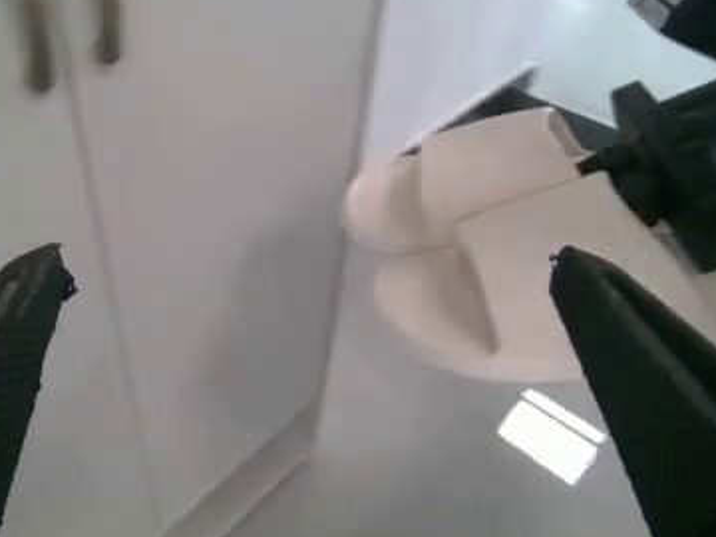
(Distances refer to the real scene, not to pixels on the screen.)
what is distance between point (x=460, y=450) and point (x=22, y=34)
about 78.6 centimeters
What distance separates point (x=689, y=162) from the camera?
about 33.6 centimeters
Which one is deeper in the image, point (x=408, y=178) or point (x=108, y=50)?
point (x=408, y=178)
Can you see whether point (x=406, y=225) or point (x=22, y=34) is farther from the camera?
point (x=406, y=225)
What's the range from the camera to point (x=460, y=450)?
about 91.3 centimeters
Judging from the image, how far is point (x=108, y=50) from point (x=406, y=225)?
about 18.6 centimeters
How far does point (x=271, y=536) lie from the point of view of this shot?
about 78.1 centimeters
